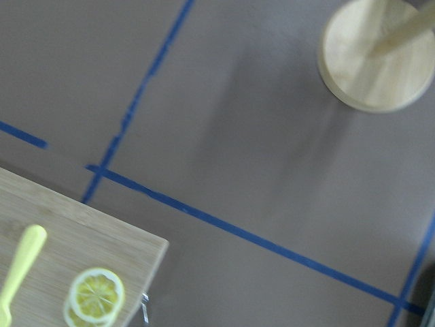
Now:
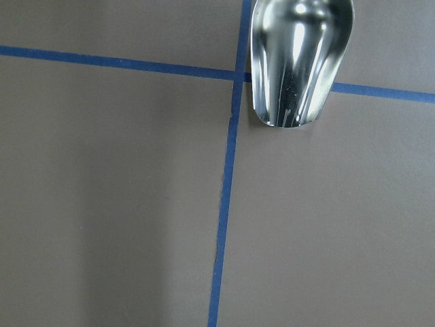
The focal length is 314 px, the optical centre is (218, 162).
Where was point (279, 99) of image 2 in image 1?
out of view
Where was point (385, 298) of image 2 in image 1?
out of view
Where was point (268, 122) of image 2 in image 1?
out of view
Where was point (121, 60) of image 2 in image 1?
[310, 262]
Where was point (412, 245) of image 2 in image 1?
out of view
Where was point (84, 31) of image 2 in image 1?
[288, 228]
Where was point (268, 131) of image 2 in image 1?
out of view
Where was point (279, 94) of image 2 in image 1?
out of view
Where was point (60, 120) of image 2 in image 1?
[244, 297]
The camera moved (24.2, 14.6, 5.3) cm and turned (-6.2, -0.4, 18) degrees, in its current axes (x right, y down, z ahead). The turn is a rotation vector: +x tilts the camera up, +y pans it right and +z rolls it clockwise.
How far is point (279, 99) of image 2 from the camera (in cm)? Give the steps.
In image 1: out of view, so can't triangulate
Depth by eye ~ 32.2 cm
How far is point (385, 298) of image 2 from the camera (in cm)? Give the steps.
In image 1: out of view, so can't triangulate
Depth by eye ~ 35.4 cm
